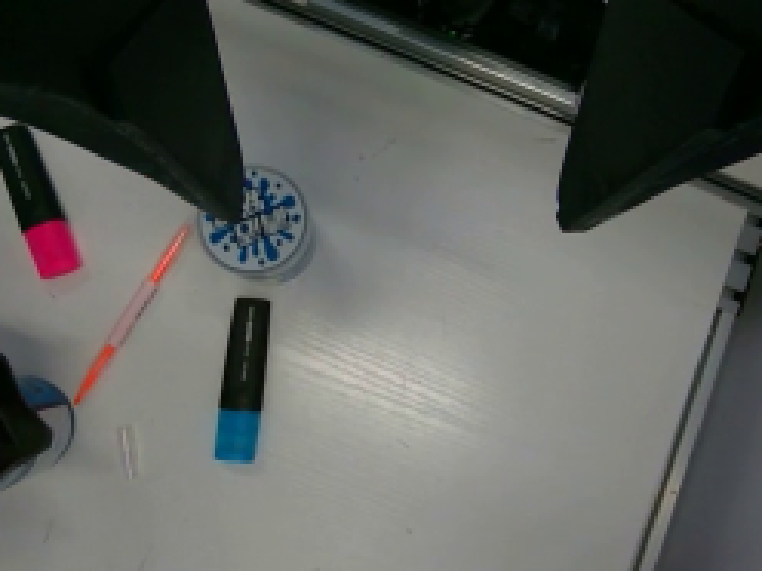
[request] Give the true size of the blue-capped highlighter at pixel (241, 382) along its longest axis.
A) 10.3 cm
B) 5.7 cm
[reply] A
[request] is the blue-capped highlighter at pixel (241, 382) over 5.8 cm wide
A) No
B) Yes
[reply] A
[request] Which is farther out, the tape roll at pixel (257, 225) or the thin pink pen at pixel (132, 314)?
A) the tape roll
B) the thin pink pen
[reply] B
